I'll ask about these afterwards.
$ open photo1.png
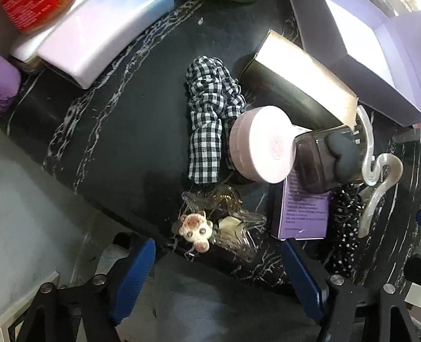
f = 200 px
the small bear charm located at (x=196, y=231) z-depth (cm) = 10.6
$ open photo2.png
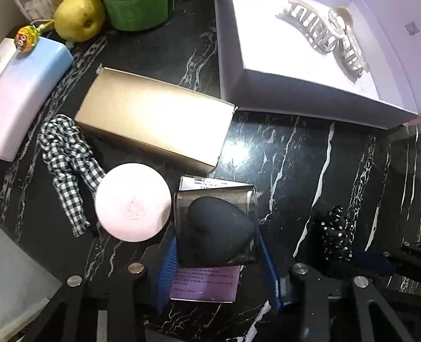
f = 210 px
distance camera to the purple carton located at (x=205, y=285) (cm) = 13.1
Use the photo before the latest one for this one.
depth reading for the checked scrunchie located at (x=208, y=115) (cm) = 12.6
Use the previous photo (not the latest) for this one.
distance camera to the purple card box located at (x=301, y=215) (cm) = 13.8
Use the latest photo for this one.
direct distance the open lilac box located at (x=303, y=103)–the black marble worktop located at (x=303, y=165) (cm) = 5.3
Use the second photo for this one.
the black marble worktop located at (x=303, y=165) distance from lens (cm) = 17.1
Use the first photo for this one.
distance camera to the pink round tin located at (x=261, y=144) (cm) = 11.4
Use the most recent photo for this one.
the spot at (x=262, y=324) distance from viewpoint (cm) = 14.5
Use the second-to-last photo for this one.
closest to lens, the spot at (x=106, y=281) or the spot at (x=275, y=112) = spot at (x=106, y=281)
